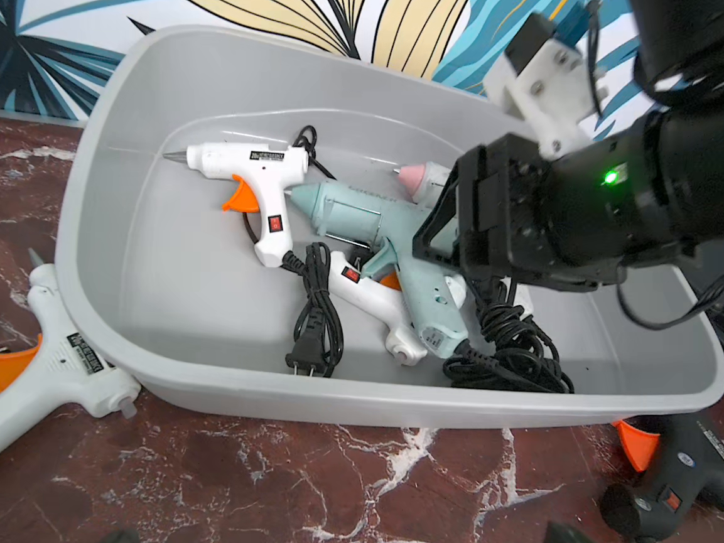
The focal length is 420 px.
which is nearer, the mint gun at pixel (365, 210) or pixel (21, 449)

pixel (21, 449)

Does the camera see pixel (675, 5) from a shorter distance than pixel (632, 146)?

yep

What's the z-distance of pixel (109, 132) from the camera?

approx. 10.6 inches

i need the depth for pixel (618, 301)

approx. 16.6 inches

